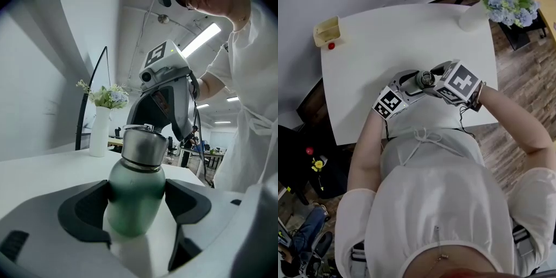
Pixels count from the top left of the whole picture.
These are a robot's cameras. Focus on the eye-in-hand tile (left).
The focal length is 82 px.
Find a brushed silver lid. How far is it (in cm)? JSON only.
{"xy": [141, 146], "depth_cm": 8.8}
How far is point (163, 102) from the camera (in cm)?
15.9
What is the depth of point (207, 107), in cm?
340.6
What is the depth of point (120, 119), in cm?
468.3
